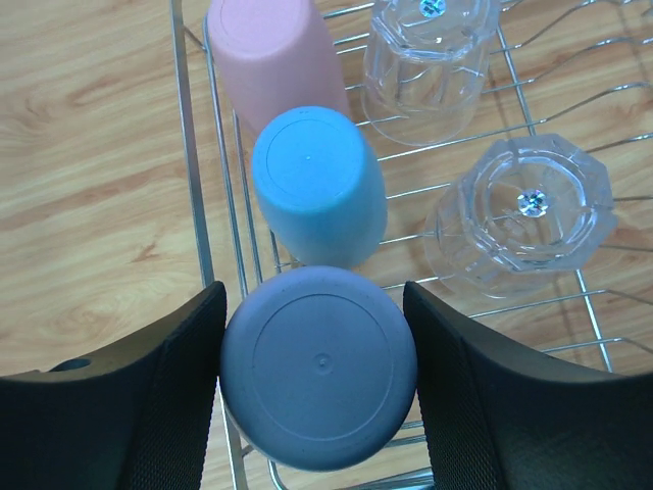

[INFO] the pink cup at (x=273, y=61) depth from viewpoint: 18.7 cm
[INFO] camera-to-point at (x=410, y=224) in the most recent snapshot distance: 29.5 cm
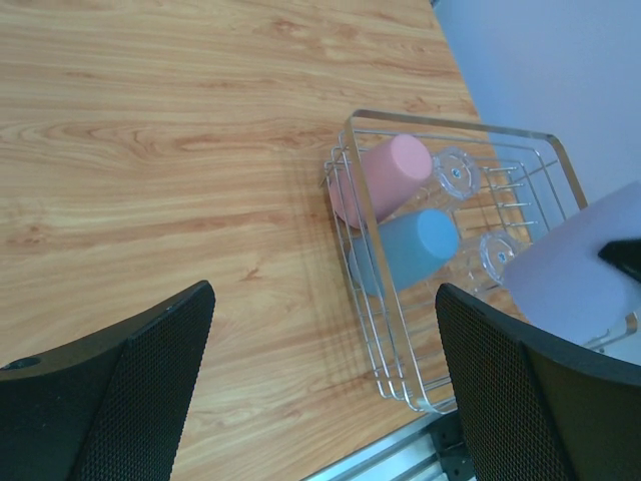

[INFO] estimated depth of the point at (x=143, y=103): 41.8 cm
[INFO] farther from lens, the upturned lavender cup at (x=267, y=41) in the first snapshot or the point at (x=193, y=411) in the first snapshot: the upturned lavender cup at (x=267, y=41) in the first snapshot
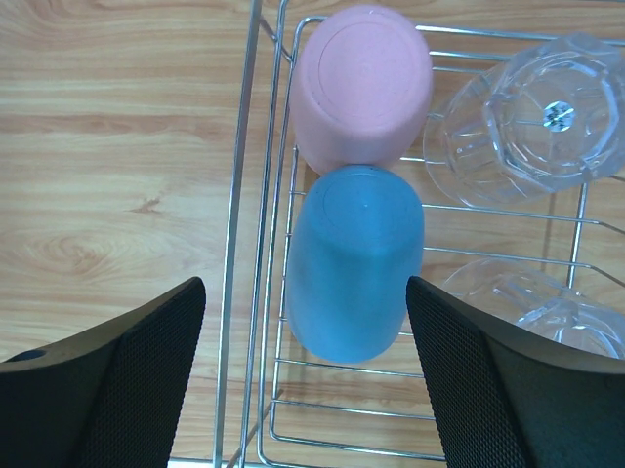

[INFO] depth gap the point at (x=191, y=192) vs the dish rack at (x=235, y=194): 11.1 cm
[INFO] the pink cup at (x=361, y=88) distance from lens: 14.5 cm
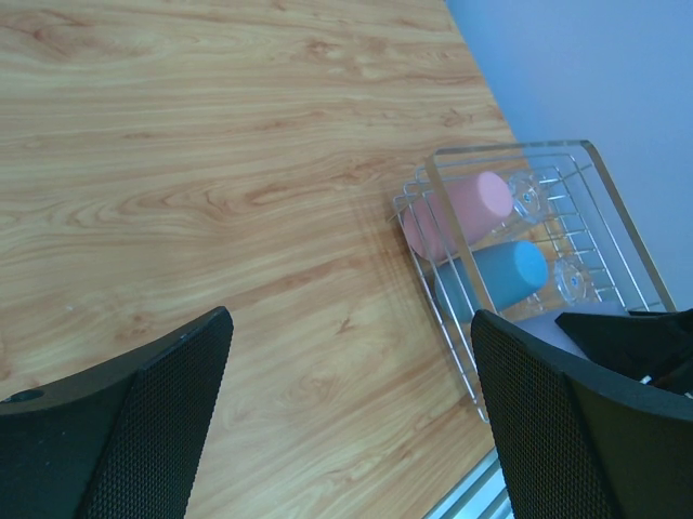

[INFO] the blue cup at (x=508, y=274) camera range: 41.3 cm
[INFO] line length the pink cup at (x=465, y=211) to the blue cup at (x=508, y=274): 7.5 cm
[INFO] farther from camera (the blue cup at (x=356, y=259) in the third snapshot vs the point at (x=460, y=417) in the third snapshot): the blue cup at (x=356, y=259) in the third snapshot
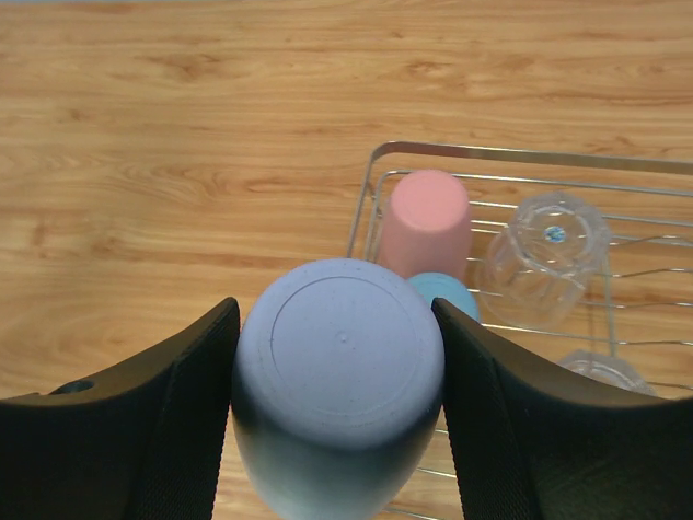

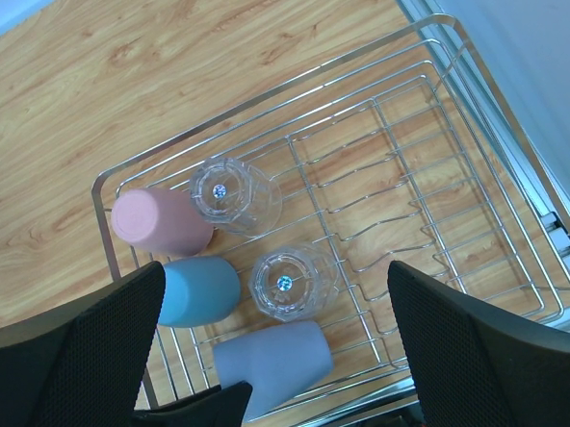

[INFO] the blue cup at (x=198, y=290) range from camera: 34.5 cm
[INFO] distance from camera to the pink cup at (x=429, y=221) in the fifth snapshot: 28.0 cm
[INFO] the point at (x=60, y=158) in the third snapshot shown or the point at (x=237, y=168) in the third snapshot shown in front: the point at (x=237, y=168) in the third snapshot shown
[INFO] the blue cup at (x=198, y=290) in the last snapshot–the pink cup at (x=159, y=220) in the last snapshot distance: 7.5 cm
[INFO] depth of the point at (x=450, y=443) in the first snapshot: 10.2 cm
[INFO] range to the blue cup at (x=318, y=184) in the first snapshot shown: 17.0 cm
